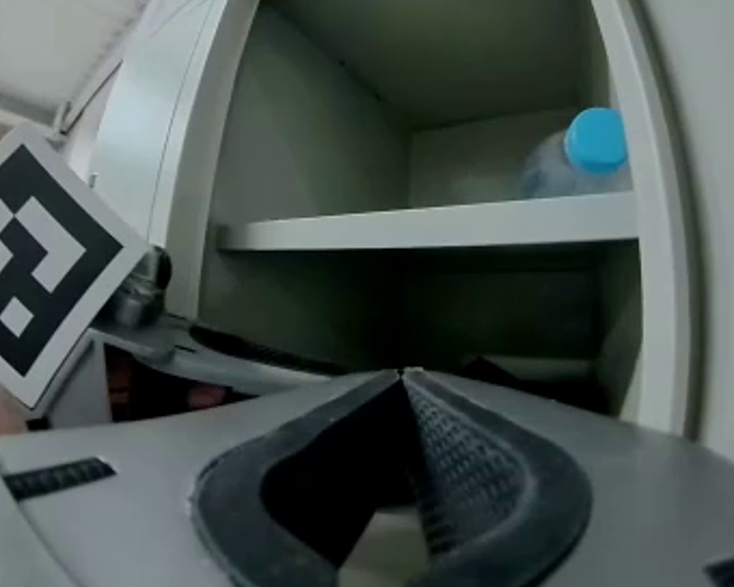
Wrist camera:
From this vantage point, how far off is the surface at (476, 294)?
About 49.2 centimeters.
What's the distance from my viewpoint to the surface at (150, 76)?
About 26.0 centimeters.
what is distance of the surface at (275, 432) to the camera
About 7.8 centimeters.
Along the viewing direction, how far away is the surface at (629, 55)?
About 5.8 centimeters.
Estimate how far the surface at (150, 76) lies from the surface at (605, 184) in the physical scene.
About 40.9 centimeters.
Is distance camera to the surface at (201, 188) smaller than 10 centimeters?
No.
